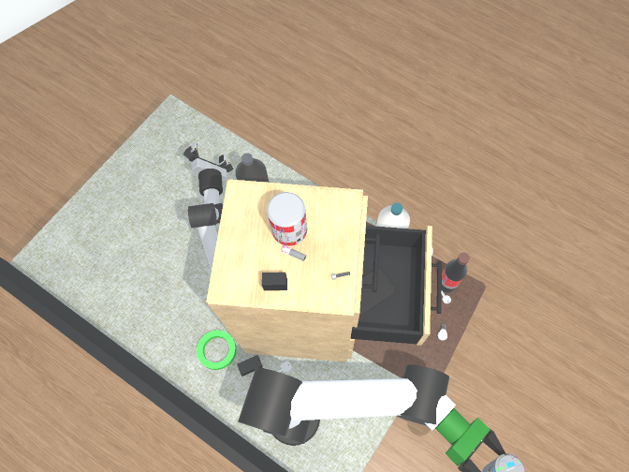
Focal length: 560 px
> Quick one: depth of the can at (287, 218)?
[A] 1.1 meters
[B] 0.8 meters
[A] 1.1 meters
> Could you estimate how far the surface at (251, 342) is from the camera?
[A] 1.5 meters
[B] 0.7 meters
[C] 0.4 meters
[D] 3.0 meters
[A] 1.5 meters
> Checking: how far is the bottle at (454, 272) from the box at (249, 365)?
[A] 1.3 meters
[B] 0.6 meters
[B] 0.6 meters
